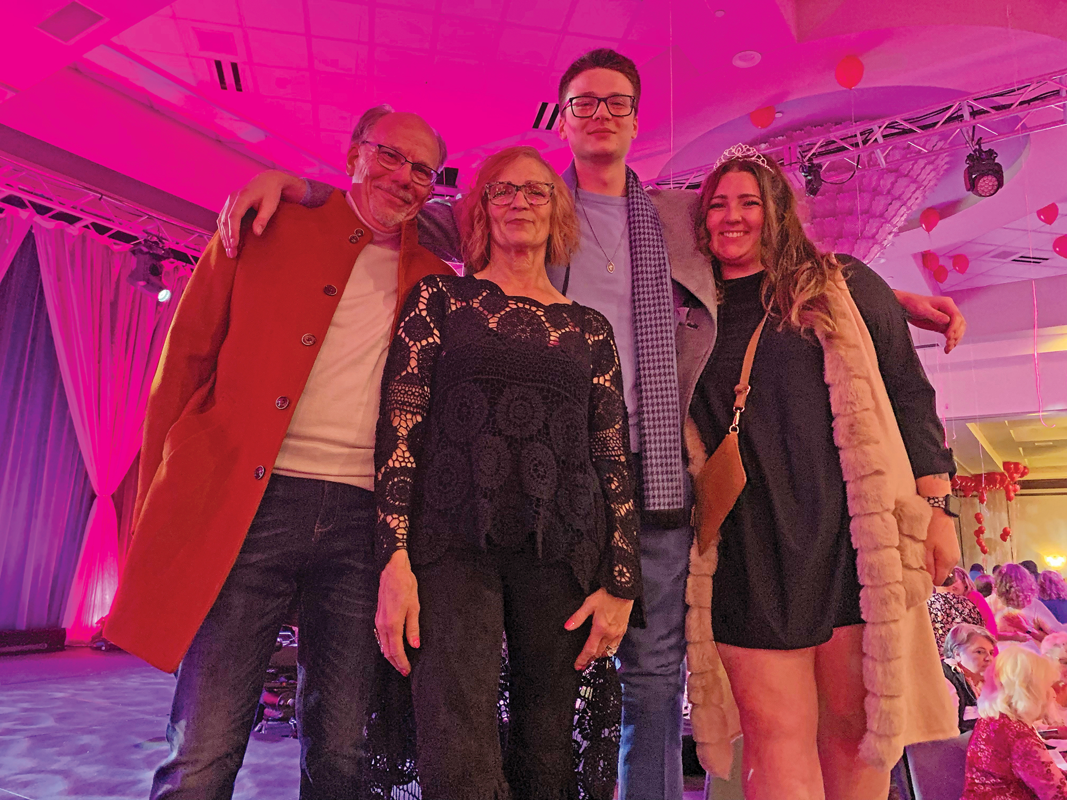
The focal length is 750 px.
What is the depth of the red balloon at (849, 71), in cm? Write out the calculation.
Edges: (849, 54), (849, 89)
Real size ≈ 23.6 cm
Size in the image = 89 - 54 = 35 px
Distance from the camera = focal length * real size / size in the image = 750 * 23.6 / 35 = 505.7 cm
